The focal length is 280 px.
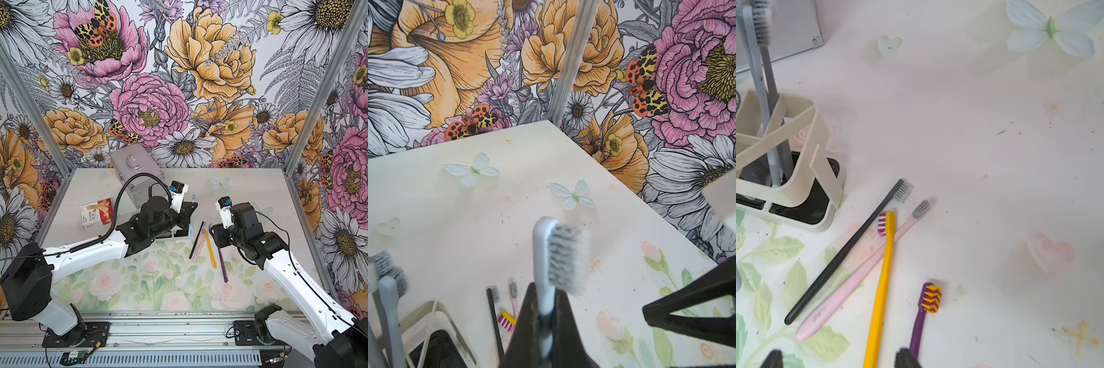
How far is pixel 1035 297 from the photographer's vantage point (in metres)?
0.28

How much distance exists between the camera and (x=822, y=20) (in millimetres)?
407

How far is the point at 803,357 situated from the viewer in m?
0.24

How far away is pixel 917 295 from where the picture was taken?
0.27m

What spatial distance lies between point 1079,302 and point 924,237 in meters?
0.14

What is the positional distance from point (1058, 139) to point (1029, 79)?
0.08 m

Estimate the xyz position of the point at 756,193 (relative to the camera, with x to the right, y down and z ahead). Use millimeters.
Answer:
(-127, 7, 191)

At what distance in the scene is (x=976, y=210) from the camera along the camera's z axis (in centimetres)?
30.8

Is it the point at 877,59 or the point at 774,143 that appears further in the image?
the point at 877,59

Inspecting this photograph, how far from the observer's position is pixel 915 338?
0.830 ft

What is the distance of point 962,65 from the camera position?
37.9cm

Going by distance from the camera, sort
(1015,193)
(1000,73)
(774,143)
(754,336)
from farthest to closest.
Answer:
1. (1000,73)
2. (1015,193)
3. (754,336)
4. (774,143)

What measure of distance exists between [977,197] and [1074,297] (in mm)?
111

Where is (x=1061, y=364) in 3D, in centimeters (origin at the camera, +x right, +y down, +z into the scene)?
(11.1, 14.0, 26.2)

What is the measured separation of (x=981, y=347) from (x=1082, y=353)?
3.03 inches

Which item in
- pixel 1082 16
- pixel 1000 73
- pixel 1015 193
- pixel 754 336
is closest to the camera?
pixel 754 336

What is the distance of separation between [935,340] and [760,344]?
173mm

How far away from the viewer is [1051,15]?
410mm

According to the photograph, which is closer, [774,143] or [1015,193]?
[774,143]

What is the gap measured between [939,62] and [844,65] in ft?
0.41

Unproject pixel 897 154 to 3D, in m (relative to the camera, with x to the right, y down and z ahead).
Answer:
(-0.028, -0.031, 0.327)

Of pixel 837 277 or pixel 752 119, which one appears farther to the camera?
pixel 837 277

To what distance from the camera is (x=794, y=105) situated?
0.702 feet
